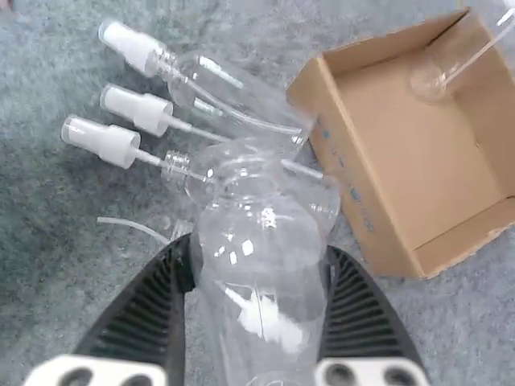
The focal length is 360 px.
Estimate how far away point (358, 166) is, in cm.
23.6
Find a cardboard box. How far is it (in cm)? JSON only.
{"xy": [366, 205], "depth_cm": 24.3}
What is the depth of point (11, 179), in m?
0.22
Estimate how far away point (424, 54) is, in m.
0.34
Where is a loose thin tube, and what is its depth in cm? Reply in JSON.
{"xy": [130, 223], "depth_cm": 23.7}
